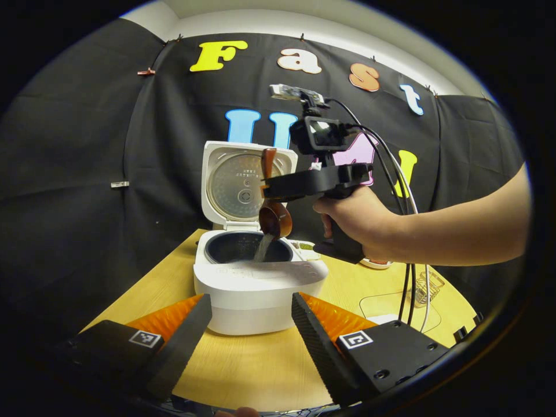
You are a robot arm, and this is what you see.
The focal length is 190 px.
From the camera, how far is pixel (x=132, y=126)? Roughly 23.9 in.
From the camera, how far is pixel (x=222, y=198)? Roughly 18.3 in.
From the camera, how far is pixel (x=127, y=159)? Roughly 25.4 in.
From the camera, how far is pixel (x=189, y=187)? Roughly 30.7 in.
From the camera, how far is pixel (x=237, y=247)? Roughly 19.5 in.
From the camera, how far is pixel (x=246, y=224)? Roughly 20.1 in.
